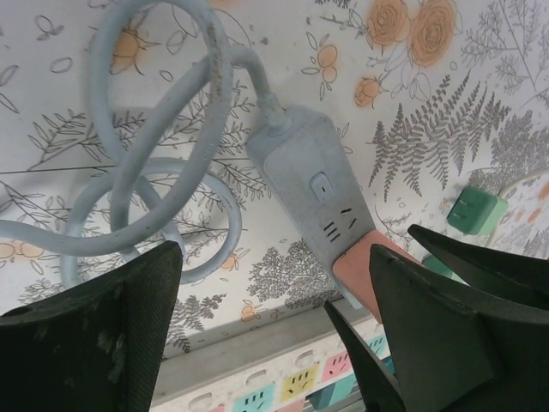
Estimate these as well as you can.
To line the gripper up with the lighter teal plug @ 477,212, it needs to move 19 centimetres right.
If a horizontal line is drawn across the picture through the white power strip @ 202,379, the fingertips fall above it.
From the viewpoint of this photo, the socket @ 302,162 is 17 centimetres away.
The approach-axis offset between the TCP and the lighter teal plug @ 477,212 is 11 centimetres.
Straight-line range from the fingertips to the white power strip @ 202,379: 13 centimetres.
